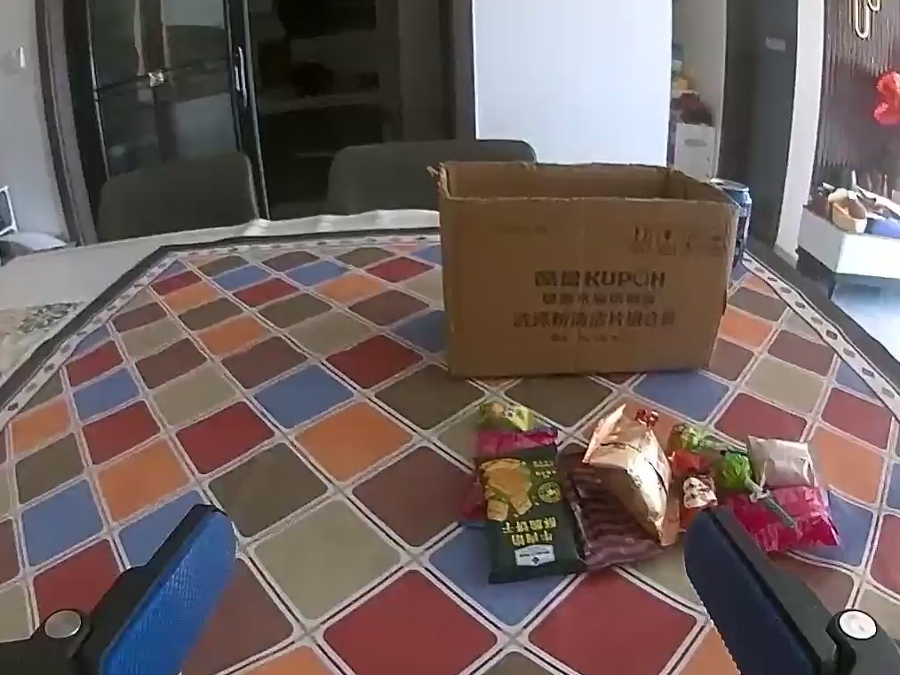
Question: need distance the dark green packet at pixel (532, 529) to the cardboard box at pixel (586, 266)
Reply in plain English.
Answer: The distance from the dark green packet at pixel (532, 529) to the cardboard box at pixel (586, 266) is 20.0 cm.

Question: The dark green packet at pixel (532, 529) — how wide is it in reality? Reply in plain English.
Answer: To grasp the dark green packet at pixel (532, 529), the gripper must open about 4.8 cm.

